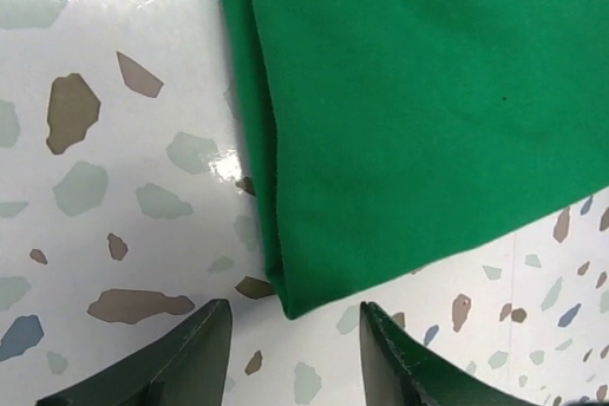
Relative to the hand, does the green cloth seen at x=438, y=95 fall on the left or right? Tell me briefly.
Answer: Right, judging by the image.
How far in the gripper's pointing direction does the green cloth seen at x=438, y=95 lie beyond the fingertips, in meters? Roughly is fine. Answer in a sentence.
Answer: It's 0.06 meters.
